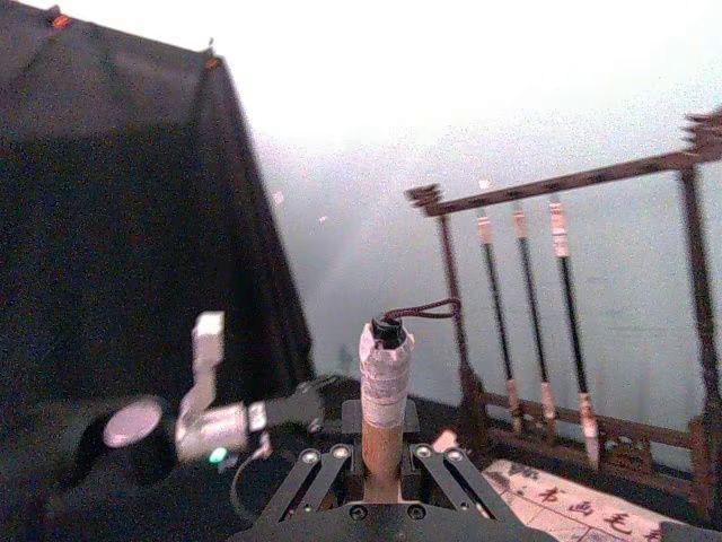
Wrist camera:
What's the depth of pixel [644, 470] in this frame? 16.1 in
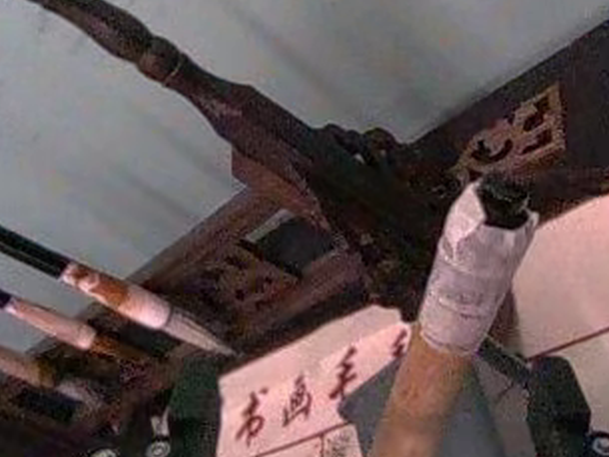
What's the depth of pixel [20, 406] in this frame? 16.2 in
